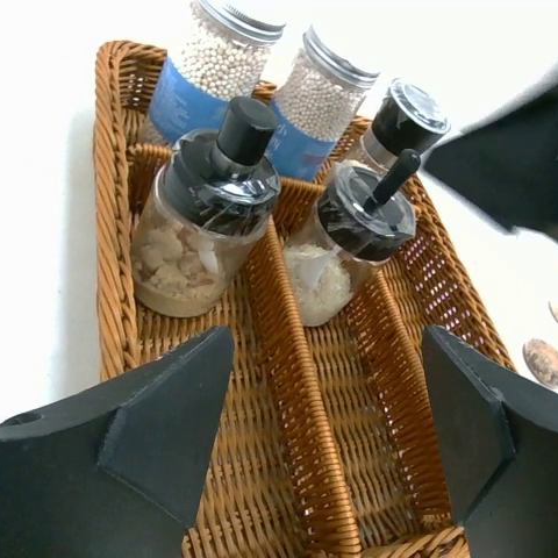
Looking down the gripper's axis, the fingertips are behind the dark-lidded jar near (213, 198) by 9.0cm.
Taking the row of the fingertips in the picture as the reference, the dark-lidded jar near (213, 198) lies above it.
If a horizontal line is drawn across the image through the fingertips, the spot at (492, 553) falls below it.
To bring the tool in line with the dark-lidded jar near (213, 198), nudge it left.
